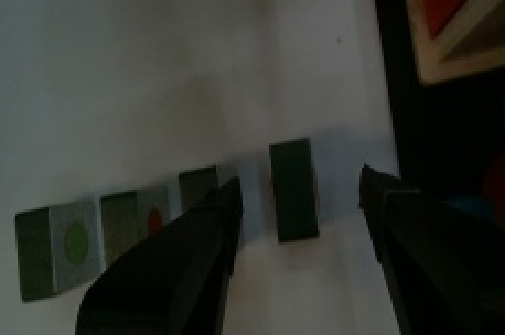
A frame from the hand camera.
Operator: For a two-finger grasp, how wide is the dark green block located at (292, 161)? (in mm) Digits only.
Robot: 21
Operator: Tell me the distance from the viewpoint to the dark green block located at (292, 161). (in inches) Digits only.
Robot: 6.9
